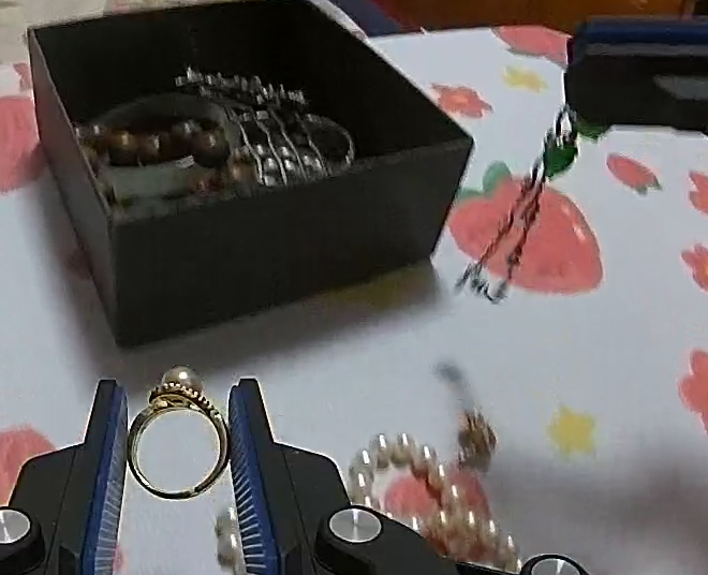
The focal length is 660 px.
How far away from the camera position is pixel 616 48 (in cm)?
13.7

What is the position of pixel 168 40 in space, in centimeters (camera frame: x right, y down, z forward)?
(-7.7, -10.7, 26.2)

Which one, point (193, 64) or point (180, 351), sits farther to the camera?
point (193, 64)

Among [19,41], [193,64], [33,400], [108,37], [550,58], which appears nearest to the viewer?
[33,400]

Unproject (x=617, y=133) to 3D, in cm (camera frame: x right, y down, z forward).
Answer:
(16.7, -8.8, 37.7)

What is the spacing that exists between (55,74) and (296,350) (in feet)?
0.49

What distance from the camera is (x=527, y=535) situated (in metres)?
0.19

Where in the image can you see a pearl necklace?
[439, 500]

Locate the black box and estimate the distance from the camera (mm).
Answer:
(289,248), 207 mm

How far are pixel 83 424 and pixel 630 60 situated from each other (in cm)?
17.4

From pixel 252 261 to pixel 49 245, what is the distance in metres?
0.08

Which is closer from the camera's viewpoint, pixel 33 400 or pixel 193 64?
pixel 33 400

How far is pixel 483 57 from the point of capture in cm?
40.6

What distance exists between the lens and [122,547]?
15.9cm

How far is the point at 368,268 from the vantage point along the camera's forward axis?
242 mm

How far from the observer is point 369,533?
0.08 m

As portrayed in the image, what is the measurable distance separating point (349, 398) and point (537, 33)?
36.3 cm

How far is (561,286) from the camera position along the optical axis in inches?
10.64

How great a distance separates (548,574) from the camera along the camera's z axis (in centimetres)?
7.7
